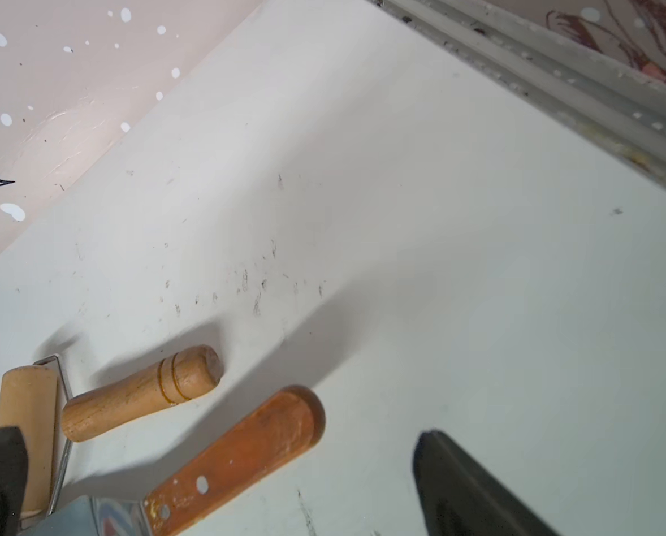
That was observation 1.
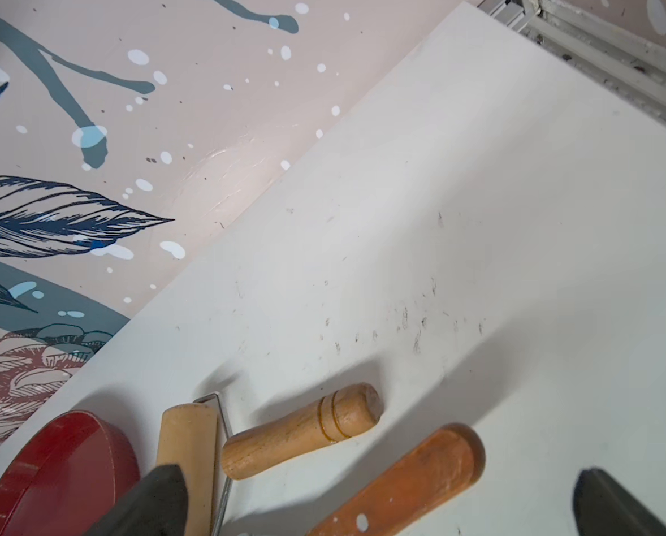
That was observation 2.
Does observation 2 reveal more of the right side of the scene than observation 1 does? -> No.
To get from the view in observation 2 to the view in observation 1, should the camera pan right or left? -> Right.
